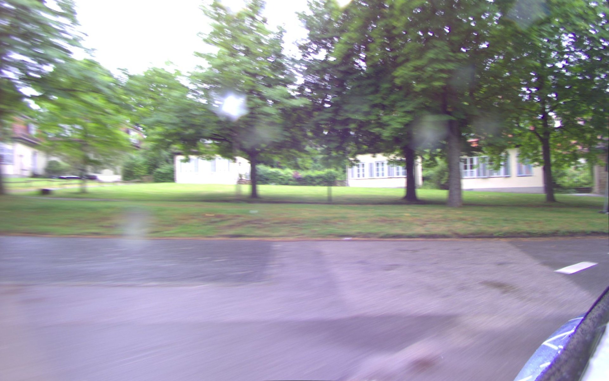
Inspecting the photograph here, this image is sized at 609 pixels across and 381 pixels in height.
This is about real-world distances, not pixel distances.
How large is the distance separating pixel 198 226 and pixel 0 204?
721cm

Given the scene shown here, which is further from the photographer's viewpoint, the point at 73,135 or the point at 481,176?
the point at 481,176

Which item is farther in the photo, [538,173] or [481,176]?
[481,176]

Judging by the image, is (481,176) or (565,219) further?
(481,176)

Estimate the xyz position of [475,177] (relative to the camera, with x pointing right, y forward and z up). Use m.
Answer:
(16.24, 29.25, 0.90)

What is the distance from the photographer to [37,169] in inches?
1600

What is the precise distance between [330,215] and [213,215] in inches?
156

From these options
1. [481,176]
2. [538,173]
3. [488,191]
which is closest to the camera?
[488,191]

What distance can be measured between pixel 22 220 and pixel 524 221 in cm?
1675

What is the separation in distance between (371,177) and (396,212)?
22985 mm

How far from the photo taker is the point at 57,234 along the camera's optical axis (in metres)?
9.62

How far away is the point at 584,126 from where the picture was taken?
61.1ft

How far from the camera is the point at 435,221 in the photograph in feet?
35.5

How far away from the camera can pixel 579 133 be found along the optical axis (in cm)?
2067

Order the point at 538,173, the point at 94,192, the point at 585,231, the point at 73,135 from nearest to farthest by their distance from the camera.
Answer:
the point at 585,231, the point at 94,192, the point at 73,135, the point at 538,173

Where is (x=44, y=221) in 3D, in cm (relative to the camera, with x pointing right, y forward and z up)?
(-833, 1024, -110)

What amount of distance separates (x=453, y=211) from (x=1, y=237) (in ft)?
46.2

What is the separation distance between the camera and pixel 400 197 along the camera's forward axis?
1942 cm

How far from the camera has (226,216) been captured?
34.9 ft

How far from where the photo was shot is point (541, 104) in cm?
1675

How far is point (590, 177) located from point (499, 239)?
26726 millimetres

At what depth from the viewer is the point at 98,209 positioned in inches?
430

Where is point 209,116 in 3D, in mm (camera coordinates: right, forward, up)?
(-3744, 12925, 2781)
